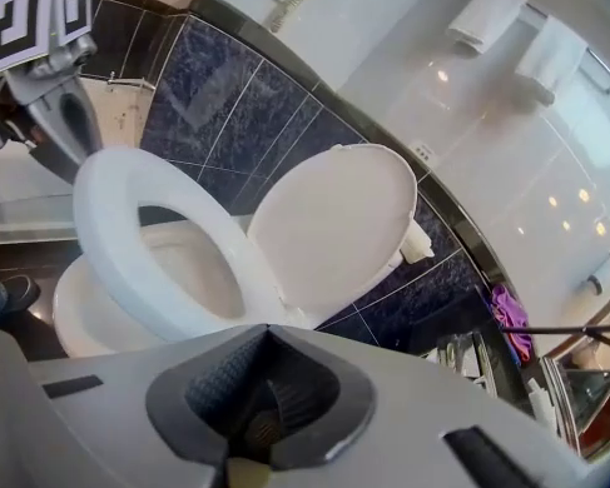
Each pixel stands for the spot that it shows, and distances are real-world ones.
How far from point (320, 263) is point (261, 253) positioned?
0.176m

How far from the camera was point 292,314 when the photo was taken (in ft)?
1.687

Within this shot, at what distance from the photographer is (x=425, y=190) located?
529 mm

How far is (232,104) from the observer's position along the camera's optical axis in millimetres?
450

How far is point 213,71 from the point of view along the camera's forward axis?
33.6 centimetres

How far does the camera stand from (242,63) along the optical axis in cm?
35.8

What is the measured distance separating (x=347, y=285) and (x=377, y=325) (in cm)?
33.4

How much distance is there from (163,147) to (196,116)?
0.449 feet

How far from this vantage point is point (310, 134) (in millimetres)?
717

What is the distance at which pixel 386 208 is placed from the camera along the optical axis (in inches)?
16.53

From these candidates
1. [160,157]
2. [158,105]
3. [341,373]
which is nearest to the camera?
[341,373]

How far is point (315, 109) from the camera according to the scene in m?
0.652

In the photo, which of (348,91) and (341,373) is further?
(348,91)

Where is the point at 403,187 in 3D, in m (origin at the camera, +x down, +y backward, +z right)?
(-0.123, -0.400, 0.224)

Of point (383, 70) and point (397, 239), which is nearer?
point (397, 239)

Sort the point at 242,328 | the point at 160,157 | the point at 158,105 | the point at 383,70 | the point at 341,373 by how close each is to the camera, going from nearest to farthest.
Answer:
the point at 341,373
the point at 242,328
the point at 158,105
the point at 160,157
the point at 383,70

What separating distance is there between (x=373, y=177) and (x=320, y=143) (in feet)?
1.227

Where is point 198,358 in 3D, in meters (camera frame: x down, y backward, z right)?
(0.048, -0.063, -0.041)

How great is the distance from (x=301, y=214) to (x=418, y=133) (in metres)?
0.456

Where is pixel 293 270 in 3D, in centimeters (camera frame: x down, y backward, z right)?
(7.1, -49.9, -2.9)

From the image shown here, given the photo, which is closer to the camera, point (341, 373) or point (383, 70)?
point (341, 373)

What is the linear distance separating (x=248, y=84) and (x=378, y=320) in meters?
0.875

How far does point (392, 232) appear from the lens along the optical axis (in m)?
0.409
